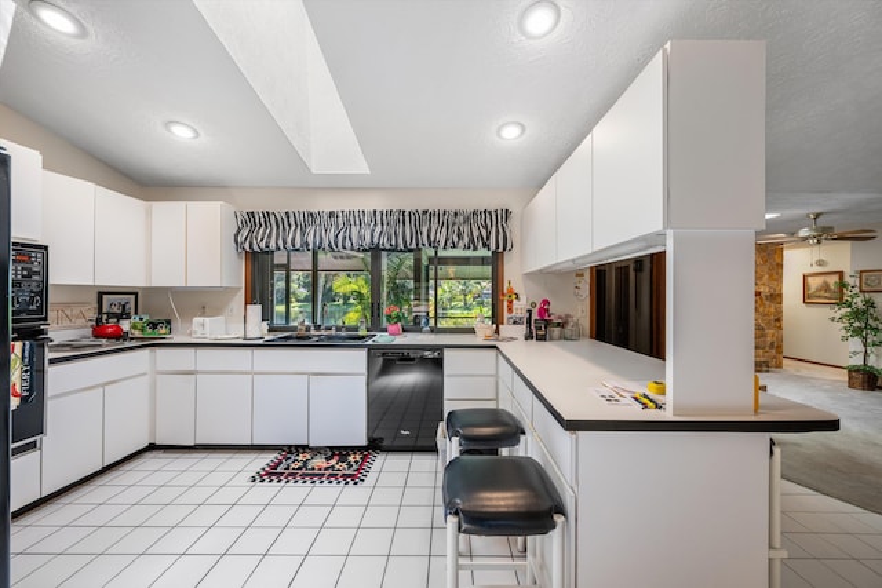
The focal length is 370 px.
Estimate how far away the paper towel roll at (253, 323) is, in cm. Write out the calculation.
Endpoints: (253, 303), (253, 338)
Physical span ~ 32.6 cm
Apparent span = 338 - 303 = 35 px
Distance = focal length * physical span / apparent span = 370 * 32.6 / 35 = 344.6 cm
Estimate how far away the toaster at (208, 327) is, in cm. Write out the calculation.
Endpoints: (191, 328), (225, 327)
Physical span ~ 30.5 cm
Apparent span = sqrt((225 - 191)**2 + (328 - 327)**2) = 34 px
Distance = focal length * physical span / apparent span = 370 * 30.5 / 34 = 331.9 cm
